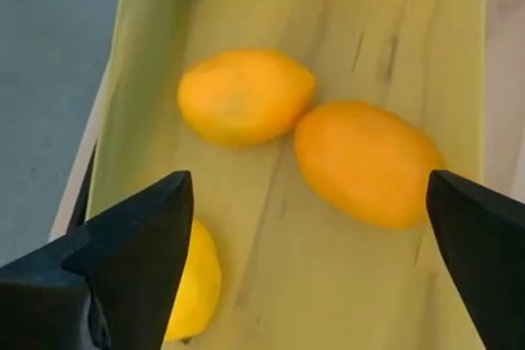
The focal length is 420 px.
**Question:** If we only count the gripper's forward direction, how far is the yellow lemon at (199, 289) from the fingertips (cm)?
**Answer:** It's 8.7 centimetres.

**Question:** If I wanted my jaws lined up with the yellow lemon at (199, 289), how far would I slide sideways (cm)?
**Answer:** Close to 5.0 centimetres left.

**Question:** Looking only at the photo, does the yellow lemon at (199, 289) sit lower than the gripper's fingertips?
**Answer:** Yes.

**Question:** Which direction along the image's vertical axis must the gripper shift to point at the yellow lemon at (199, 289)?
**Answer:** It has to go down to point at the yellow lemon at (199, 289).

